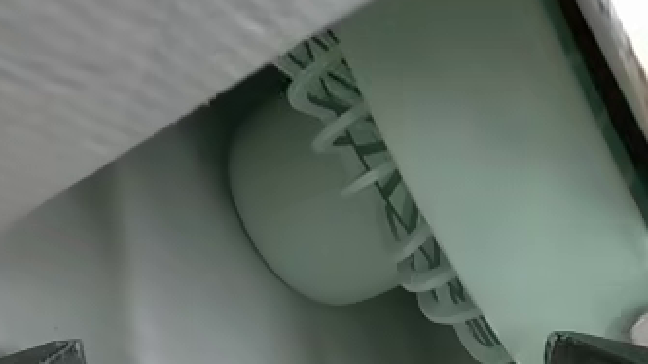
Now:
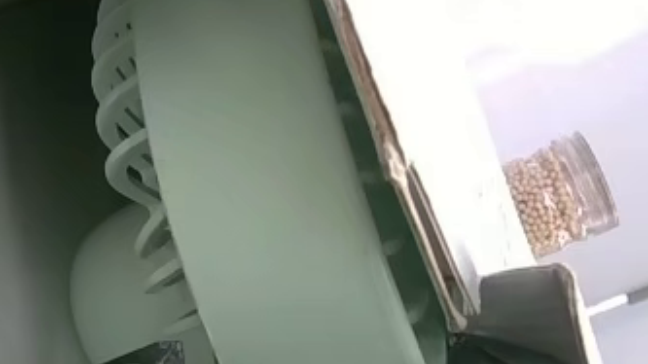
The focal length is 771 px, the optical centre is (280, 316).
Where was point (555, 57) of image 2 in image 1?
out of view
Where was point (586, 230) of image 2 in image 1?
out of view
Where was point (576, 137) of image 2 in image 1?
out of view
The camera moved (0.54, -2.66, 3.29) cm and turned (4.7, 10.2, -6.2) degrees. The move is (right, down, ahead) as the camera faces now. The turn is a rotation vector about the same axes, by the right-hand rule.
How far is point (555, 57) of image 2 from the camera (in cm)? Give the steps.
In image 1: out of view, so can't triangulate
Depth ≈ 81.3 cm
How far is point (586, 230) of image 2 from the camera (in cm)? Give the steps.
In image 1: out of view, so can't triangulate
Depth ≈ 42.1 cm
